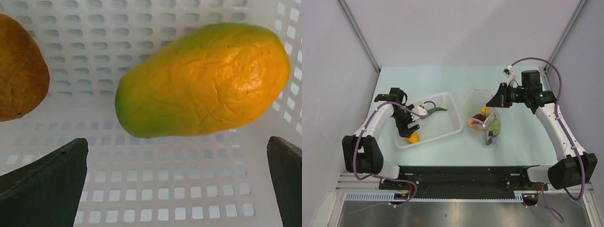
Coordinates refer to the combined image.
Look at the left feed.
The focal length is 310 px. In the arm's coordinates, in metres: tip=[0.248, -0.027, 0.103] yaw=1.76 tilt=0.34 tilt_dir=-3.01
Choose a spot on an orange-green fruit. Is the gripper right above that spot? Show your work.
Orange-green fruit: pixel (202, 80)
Going straight down, the gripper lands at: (177, 115)
Offset right in the image ≈ 0.013 m
Offset up in the image ≈ 0.022 m
Image right, in the arm's axes = (cos(yaw), sin(yaw)) = (cos(1.76), sin(1.76)) = (-0.188, 0.982)
Image up, in the arm's axes = (-sin(yaw), cos(yaw)) = (-0.982, -0.188)
Move = offset right * image right + offset up * image up = 0.013 * (-0.188, 0.982) + 0.022 * (-0.982, -0.188) = (-0.024, 0.009) m
Goal = tip + move = (0.248, -0.027) + (-0.024, 0.009) = (0.224, -0.018) m
Length of the move = sqrt((-0.024)^2 + 0.009^2) = 0.026 m
Lined up (within 0.02 m)? 0.026 >= 0.02, so no
